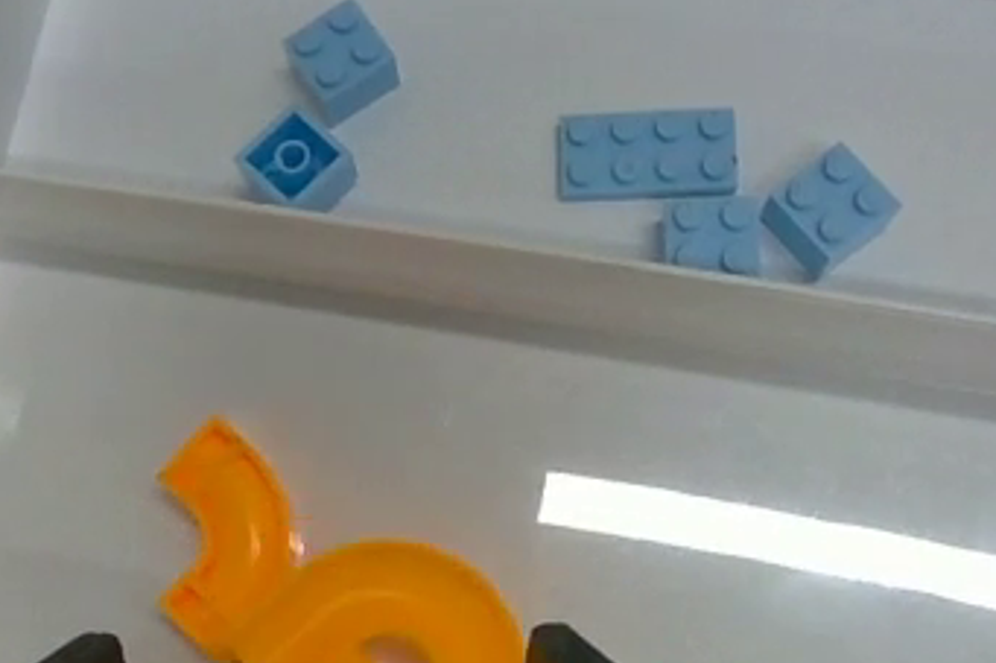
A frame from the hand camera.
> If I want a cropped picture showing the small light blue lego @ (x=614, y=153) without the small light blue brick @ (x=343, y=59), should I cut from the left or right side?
left
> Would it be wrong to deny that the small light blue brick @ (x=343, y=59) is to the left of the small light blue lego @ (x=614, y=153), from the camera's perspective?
yes
